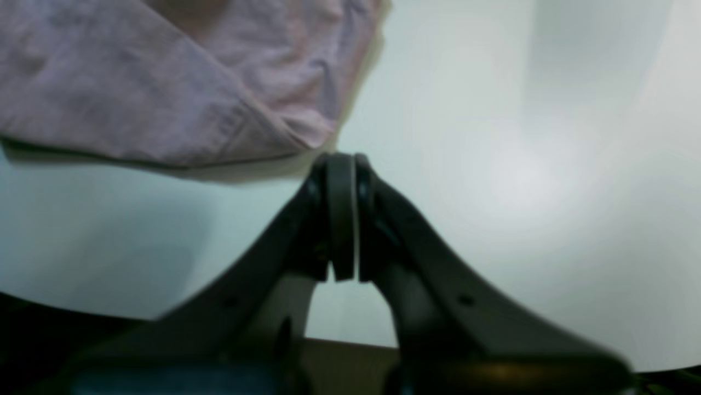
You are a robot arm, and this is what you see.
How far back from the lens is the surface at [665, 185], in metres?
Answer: 0.226 m
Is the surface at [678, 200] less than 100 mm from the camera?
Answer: no
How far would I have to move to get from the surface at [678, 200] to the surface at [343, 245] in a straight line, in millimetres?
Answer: 288 mm
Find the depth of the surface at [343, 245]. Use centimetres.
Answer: 9.4 cm
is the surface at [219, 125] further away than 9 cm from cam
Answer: yes
